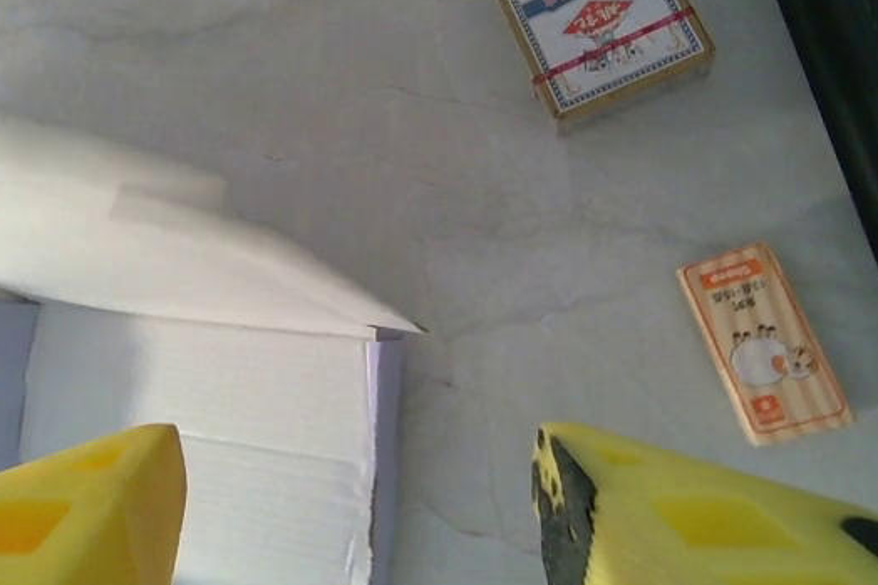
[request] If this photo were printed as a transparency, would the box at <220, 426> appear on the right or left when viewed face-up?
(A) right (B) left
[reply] (B) left
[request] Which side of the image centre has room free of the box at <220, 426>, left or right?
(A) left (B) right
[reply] (B) right
